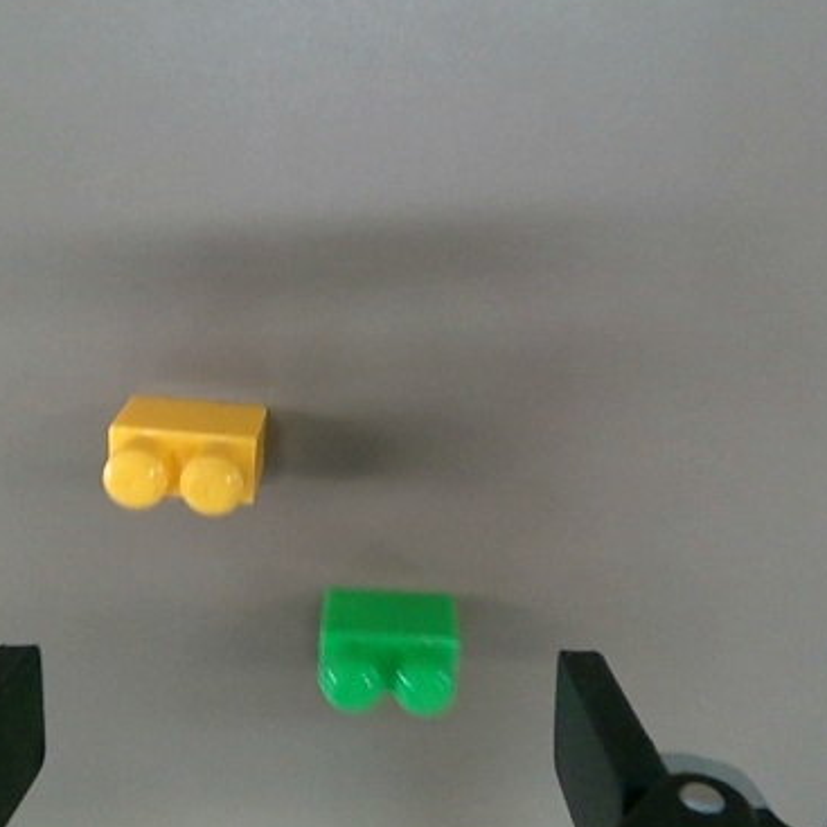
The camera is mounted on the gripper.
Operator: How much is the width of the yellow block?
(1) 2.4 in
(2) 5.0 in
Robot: (1) 2.4 in
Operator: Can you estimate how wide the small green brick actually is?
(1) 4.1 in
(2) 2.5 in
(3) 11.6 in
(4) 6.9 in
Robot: (2) 2.5 in
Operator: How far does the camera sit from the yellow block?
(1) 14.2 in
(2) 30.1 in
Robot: (1) 14.2 in
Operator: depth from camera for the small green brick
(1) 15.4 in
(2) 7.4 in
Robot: (1) 15.4 in
